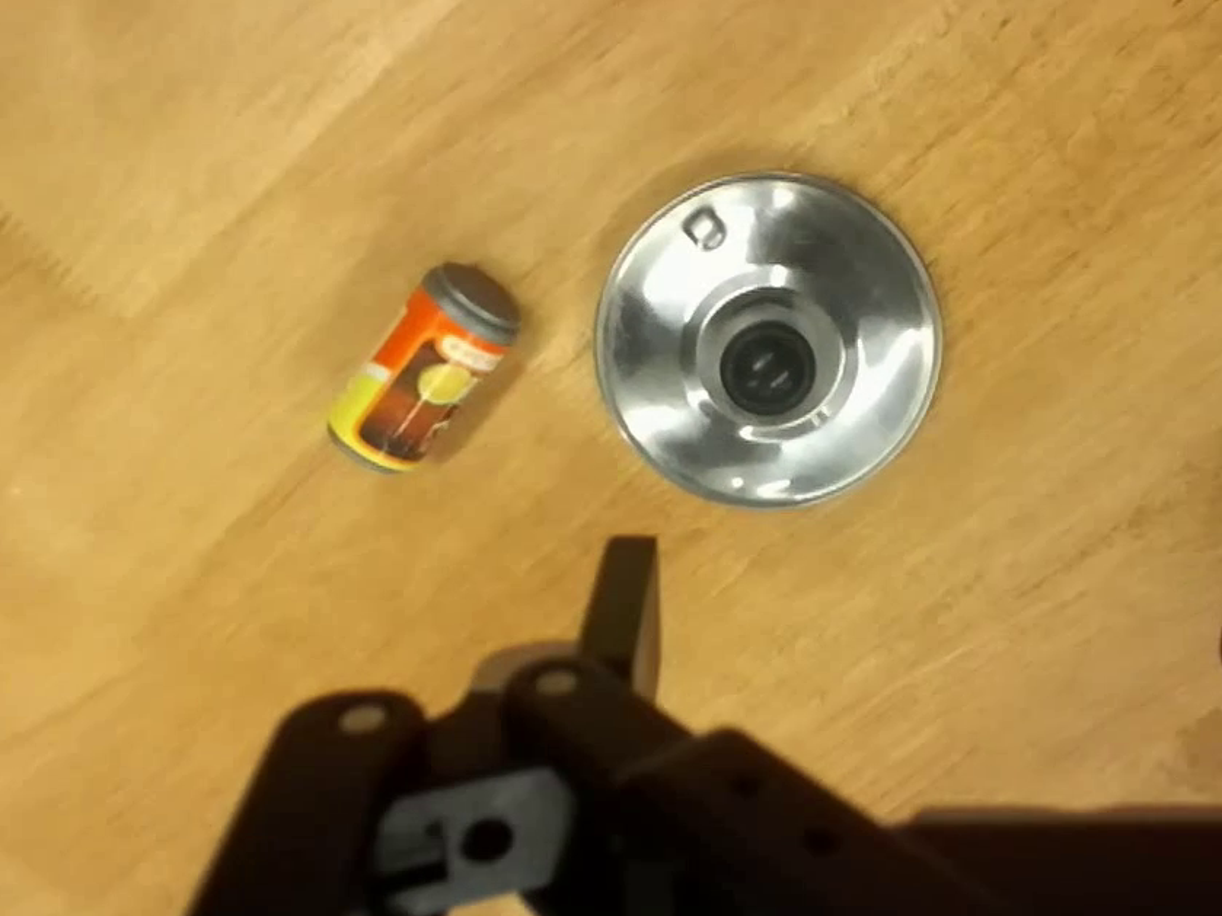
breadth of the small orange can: 2.5 centimetres.
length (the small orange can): 5.9 centimetres.
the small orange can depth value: 27.4 centimetres.
